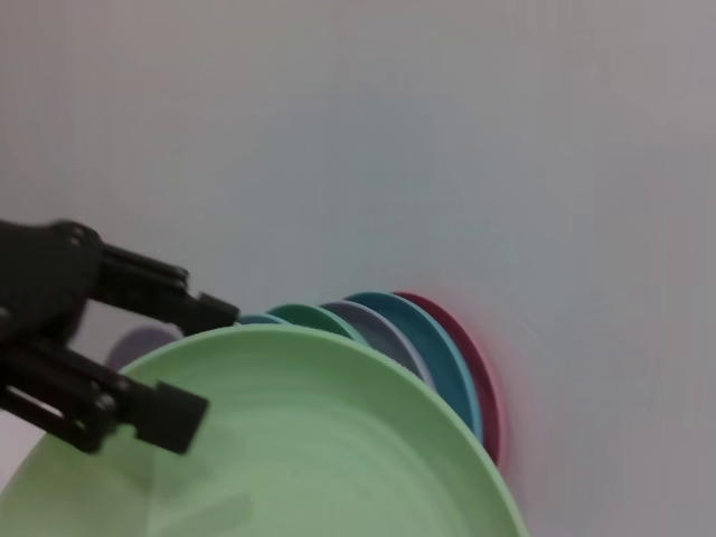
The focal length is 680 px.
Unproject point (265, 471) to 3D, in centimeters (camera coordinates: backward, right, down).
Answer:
(-28.3, -4.2, 8.4)

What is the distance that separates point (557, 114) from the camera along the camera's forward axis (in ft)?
1.43

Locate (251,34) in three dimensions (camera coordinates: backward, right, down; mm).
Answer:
(-600, -101, -208)

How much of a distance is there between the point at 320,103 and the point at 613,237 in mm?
262

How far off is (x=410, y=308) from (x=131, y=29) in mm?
452

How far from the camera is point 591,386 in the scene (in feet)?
1.43

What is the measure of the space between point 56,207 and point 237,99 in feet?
1.13

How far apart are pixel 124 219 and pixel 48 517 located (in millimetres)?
513

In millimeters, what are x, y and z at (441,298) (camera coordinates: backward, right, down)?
(-502, 56, 21)

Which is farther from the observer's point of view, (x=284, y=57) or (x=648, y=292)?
(x=284, y=57)

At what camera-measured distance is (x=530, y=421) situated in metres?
0.46

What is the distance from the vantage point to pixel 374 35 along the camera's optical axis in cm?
51.9

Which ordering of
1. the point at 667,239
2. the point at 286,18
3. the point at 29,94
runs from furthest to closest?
the point at 29,94
the point at 286,18
the point at 667,239

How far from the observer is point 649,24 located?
0.40m

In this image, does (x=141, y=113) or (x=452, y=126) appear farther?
(x=141, y=113)

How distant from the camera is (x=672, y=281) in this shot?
1.309ft

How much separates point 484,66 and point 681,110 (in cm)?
13.2

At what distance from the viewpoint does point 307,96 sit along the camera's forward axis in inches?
22.30

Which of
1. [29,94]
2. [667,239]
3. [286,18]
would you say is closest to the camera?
[667,239]

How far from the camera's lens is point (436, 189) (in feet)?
1.62

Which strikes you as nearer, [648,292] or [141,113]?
[648,292]

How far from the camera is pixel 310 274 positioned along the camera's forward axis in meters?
0.58

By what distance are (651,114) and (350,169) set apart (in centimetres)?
23.1
